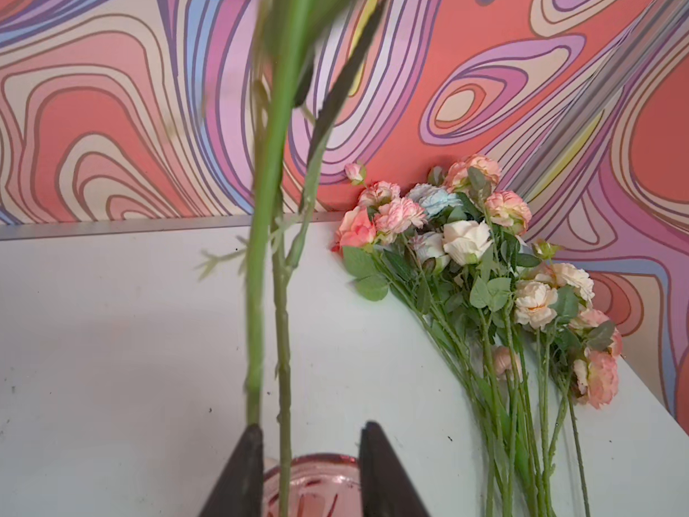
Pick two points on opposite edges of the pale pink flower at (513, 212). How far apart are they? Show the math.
Actual size ~ 7.0 cm
Edge pixels: (487, 199), (530, 221)
Size in pixels = sqrt((530 - 487)**2 + (221 - 199)**2) = 48 px
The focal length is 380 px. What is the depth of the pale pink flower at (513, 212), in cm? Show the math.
Distance = focal length * actual size / size in pixels = 380 * 7.0 / 48 = 55.4 cm
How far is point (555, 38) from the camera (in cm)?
55.1
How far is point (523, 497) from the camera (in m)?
0.39
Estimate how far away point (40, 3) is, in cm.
32.3
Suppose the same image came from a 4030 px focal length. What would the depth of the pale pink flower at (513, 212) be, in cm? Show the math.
Distance = focal length * actual size / size in pixels = 4030 * 7.0 / 48 = 587.7 cm
